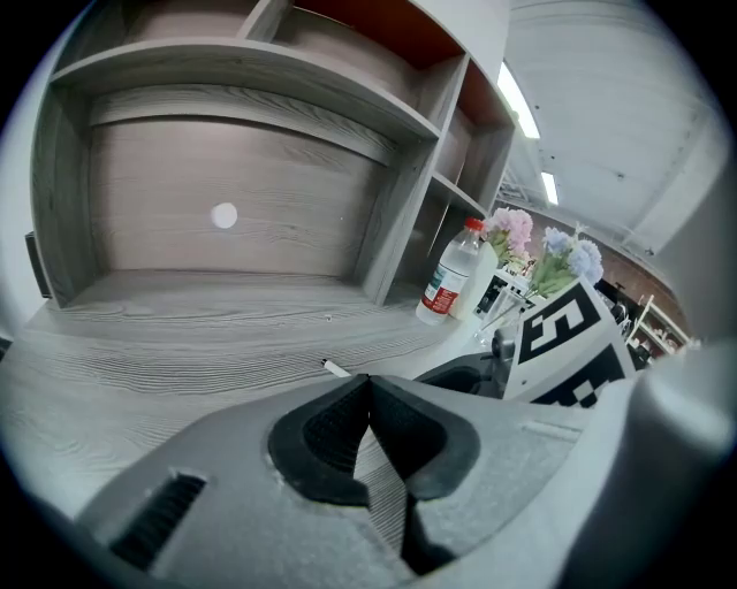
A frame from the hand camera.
the surface at (287,183) z-depth: 27.2 cm
Euclidean the surface at (461,343)–the surface at (498,163): 47.2 cm
depth reading for the surface at (489,194): 36.9 cm
